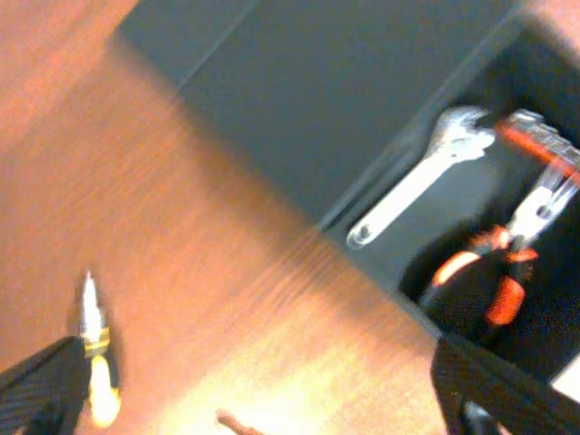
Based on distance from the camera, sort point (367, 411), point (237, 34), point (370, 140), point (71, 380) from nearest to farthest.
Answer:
point (71, 380) → point (370, 140) → point (237, 34) → point (367, 411)

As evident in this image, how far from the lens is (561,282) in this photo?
338 mm

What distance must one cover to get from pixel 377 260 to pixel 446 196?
0.080 metres

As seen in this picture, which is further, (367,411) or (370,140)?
(367,411)

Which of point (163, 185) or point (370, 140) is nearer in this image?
point (370, 140)

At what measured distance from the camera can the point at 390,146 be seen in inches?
10.25

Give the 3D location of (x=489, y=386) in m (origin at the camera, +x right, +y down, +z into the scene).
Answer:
(0.037, 0.032, 0.076)

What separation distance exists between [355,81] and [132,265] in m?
0.242

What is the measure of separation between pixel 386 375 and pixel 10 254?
14.10 inches

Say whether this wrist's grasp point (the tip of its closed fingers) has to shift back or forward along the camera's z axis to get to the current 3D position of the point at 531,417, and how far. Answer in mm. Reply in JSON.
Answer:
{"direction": "back", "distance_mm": 29}

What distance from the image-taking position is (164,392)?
350 mm

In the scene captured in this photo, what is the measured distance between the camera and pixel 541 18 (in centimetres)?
34.2

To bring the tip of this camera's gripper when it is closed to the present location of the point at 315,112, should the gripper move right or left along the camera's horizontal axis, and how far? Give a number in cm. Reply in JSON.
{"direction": "right", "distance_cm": 2.5}

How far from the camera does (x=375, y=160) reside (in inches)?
10.25

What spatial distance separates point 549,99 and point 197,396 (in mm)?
386

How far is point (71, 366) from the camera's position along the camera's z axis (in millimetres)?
84

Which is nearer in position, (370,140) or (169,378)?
(370,140)

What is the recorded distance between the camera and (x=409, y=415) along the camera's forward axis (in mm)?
356

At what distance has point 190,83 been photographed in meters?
0.337

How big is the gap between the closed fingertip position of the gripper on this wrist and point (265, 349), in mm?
269

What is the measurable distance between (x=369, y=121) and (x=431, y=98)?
0.140 feet

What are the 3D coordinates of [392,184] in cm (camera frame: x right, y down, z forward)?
(8.7, -2.9, 34.5)

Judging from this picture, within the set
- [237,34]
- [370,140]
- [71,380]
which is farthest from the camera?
[237,34]

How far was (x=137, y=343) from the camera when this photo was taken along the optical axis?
348 mm

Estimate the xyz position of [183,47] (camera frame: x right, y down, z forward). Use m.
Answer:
(-0.094, -0.148, 0.335)

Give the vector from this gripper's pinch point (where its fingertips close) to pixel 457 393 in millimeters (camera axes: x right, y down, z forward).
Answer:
(44, 4, -8)

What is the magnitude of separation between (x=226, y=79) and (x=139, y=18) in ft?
0.327
